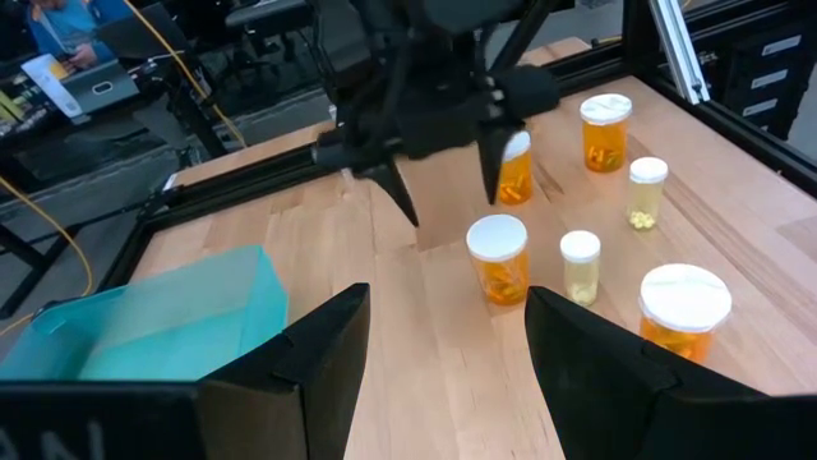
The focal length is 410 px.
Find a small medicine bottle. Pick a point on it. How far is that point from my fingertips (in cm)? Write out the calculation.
Where the fingertips would meet: pixel (451, 306), depth ≈ 11.0 cm
Small medicine bottle: pixel (498, 234), depth ≈ 31.6 cm
Ahead = object depth - fingertip depth = 31.6 - 11.0 = 20.6 cm
Right of the fingertips ≈ 5.5 cm
Down from the fingertips ≈ -1.9 cm
Straight-line distance = √(ahead² + right² + down²) = √(20.6² + 5.5² + (-1.9)²) = 21.4 cm
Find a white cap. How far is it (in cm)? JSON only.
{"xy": [684, 294], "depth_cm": 23.8}
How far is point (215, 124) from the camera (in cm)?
243.3
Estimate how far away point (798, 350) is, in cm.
26.0
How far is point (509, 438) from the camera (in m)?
0.272
